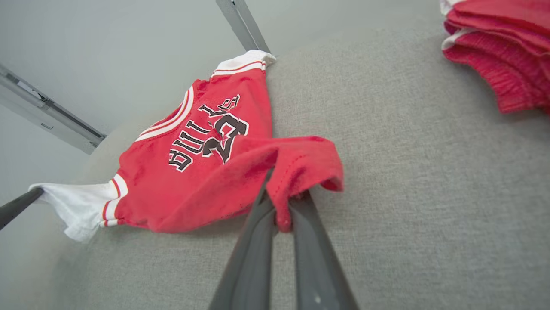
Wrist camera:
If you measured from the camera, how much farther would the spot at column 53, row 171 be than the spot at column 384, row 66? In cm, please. 57.6 cm.
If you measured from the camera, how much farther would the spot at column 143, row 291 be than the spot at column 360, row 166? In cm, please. 3.9 cm.
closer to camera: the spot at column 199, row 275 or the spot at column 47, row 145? The spot at column 199, row 275.
